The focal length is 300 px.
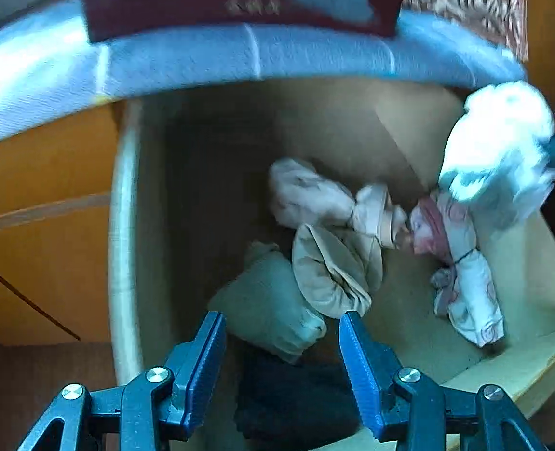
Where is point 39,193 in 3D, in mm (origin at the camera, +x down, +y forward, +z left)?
(-34, 222, 235)

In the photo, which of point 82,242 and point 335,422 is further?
point 82,242

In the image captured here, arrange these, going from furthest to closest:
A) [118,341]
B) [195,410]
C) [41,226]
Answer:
[41,226], [118,341], [195,410]

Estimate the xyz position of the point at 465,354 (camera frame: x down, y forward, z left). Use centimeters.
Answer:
(11.5, 21.2, -17.0)

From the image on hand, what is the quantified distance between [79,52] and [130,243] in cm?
14.5

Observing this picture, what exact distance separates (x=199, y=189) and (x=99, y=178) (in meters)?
0.098

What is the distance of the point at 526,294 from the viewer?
0.189 meters

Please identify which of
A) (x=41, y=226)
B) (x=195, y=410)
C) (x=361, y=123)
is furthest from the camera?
(x=361, y=123)

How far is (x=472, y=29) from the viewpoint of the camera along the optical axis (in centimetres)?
35.7

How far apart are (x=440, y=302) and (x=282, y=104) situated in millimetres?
274

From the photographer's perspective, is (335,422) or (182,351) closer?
(182,351)

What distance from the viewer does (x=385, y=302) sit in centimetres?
23.6

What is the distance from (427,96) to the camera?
0.877 feet

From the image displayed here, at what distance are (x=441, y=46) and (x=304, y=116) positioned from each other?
0.187 m

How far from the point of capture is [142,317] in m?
0.113

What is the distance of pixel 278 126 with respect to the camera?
13.17 inches

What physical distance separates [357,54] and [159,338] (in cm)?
20.9

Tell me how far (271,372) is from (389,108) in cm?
32.8

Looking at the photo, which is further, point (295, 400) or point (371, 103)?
point (371, 103)

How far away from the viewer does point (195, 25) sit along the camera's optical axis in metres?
0.164

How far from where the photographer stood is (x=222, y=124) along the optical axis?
1.071ft

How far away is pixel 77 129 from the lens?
0.617 feet

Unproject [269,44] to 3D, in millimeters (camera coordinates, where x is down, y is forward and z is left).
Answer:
(-113, 161, 6)
